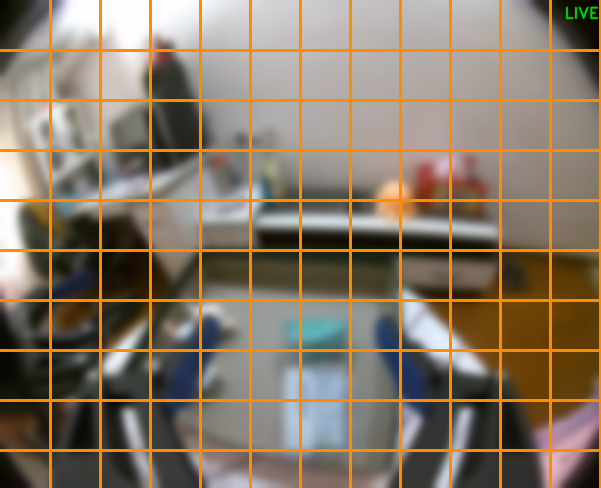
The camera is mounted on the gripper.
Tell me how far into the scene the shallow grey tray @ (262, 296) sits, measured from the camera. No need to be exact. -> 314 millimeters.
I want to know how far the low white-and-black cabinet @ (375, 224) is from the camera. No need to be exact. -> I'd estimate 908 millimeters.
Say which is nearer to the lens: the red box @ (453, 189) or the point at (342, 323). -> the point at (342, 323)
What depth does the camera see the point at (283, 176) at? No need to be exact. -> Around 1259 millimeters.
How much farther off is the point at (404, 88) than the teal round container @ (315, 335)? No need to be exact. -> The gap is 552 millimeters.
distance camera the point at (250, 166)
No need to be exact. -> The depth is 1244 millimeters.
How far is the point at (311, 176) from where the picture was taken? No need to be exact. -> The depth is 1221 millimeters.
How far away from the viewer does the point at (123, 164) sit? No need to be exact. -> Estimated at 1219 millimeters.
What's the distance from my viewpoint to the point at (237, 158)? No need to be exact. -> I'd say 1221 millimeters.
